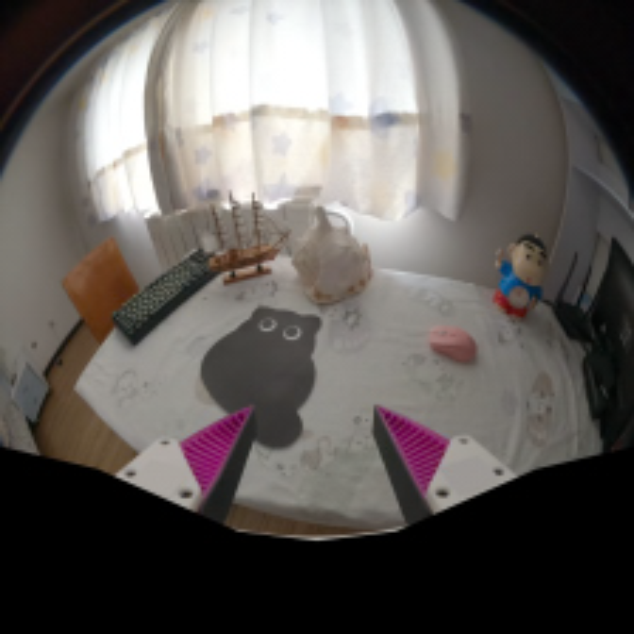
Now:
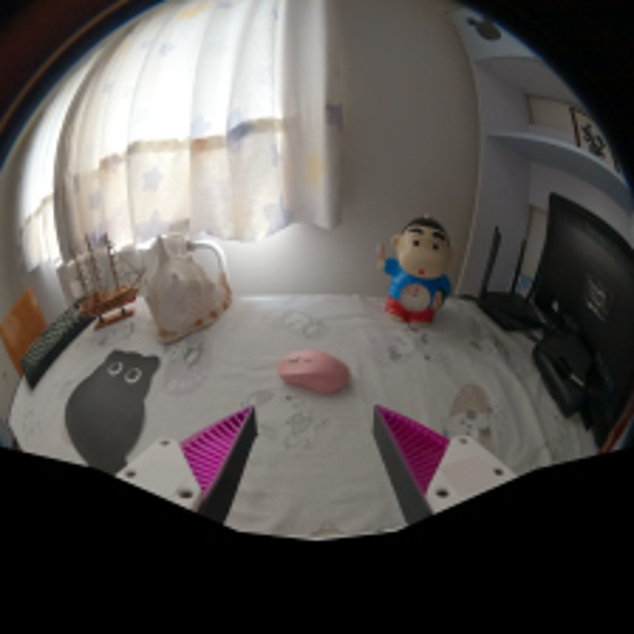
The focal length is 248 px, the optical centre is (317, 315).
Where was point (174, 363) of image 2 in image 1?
[335, 324]
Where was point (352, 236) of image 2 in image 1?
[465, 227]
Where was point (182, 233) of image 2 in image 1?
[310, 198]
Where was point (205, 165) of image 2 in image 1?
[347, 142]
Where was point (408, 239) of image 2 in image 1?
[522, 251]
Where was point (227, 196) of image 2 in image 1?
[367, 175]
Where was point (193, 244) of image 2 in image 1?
[323, 211]
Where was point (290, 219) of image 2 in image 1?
[418, 203]
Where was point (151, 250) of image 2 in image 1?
[279, 211]
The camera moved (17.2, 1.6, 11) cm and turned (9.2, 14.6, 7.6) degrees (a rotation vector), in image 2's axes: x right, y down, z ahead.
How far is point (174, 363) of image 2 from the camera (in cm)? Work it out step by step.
In image 1: (335, 324)
Lens distortion: too large to triangulate
Depth: about 38.5 cm
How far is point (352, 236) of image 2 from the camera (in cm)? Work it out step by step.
In image 1: (465, 227)
Lens distortion: too large to triangulate
Depth: about 77.0 cm
